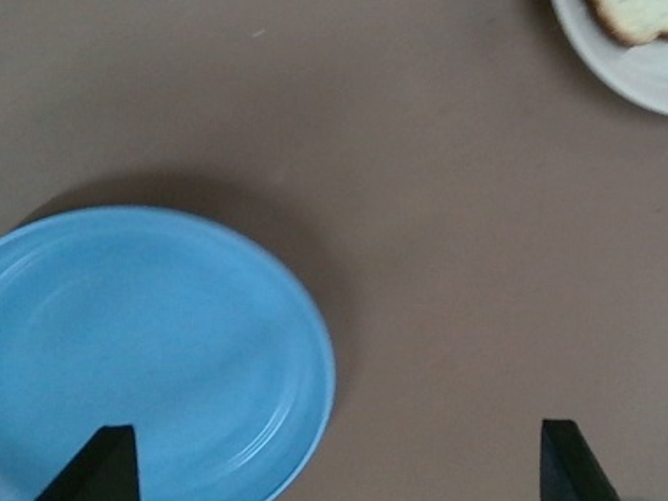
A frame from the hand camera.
Along the horizontal axis, does the gripper sit right of the plate @ <145, 317>?
(1) No
(2) Yes
-> 2
Does a 300 millimeters forward stroke of the gripper leave the fingertips short of the plate @ <145, 317>?
(1) Yes
(2) No
-> 2
